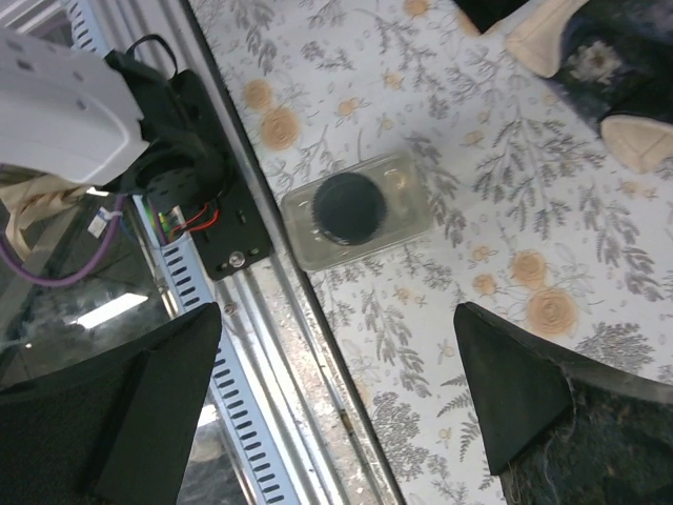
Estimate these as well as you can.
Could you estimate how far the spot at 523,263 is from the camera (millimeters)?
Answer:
347
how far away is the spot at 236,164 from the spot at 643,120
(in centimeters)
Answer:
33.2
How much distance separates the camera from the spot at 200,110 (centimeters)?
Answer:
39.5
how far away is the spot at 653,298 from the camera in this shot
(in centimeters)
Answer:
32.7
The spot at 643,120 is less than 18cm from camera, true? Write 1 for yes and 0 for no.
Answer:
0
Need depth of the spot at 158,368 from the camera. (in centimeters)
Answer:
9.9
